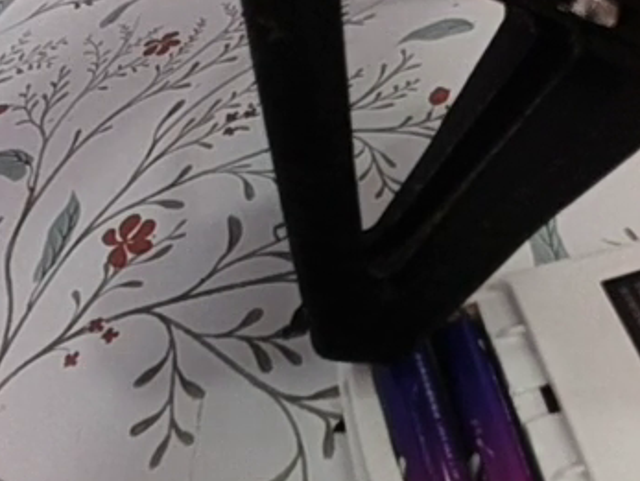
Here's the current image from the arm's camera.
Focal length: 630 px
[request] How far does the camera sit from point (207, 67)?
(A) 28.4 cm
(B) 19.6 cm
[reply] (B) 19.6 cm
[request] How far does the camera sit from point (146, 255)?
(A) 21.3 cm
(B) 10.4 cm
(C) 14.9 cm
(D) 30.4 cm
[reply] (C) 14.9 cm
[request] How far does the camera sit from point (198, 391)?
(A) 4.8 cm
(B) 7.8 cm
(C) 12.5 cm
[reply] (C) 12.5 cm
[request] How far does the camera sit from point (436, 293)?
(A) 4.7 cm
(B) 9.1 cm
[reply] (B) 9.1 cm
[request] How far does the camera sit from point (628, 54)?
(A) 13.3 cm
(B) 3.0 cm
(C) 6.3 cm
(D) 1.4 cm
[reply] (C) 6.3 cm
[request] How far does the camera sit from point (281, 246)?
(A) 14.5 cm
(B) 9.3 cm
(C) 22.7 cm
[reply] (A) 14.5 cm
